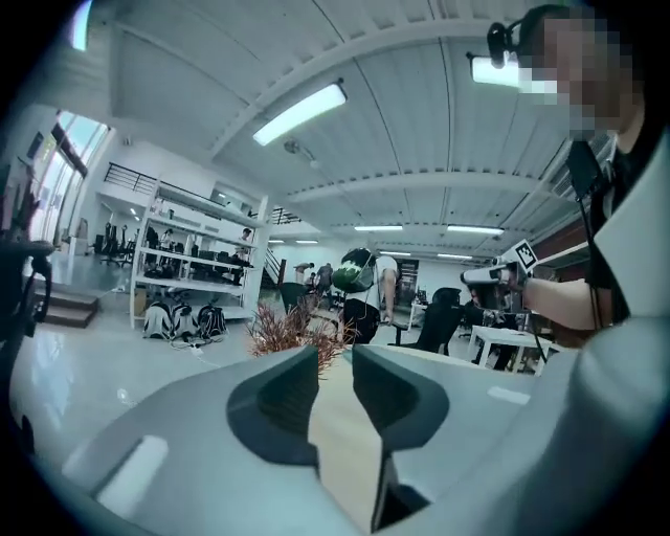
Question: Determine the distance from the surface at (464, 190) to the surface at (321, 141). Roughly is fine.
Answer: 243 centimetres

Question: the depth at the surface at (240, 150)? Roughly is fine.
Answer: 205 centimetres

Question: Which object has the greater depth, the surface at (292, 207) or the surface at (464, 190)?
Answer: the surface at (292, 207)

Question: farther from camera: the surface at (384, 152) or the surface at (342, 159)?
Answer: the surface at (342, 159)

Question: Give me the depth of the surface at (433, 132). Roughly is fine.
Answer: 132 centimetres

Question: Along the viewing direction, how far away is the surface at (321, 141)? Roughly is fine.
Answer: 186 centimetres

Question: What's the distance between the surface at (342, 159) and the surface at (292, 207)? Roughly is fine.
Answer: 203 centimetres

